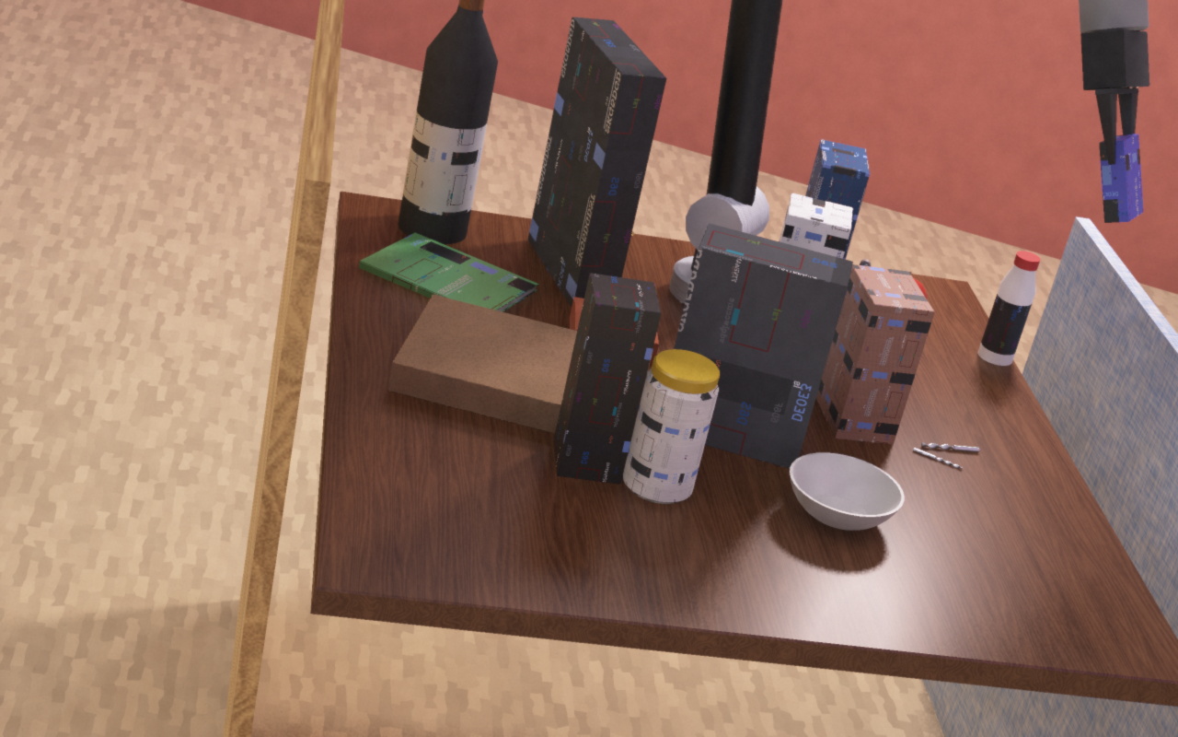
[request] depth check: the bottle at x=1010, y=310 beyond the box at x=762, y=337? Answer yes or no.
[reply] yes
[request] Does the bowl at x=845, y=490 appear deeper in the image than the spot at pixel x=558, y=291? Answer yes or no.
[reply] no
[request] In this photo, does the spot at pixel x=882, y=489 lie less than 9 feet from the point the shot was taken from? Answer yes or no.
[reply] yes
